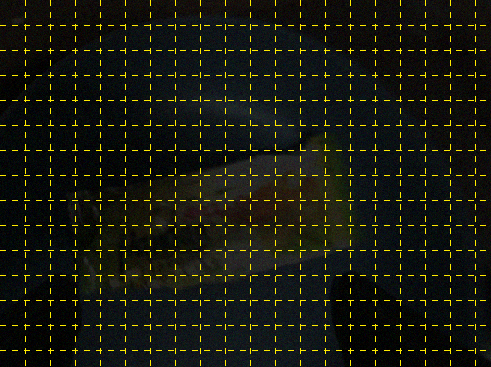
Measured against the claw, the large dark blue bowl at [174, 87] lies left.
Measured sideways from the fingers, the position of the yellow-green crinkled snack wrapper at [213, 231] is 5 mm to the right.
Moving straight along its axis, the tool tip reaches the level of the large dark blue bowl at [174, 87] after 120 mm.
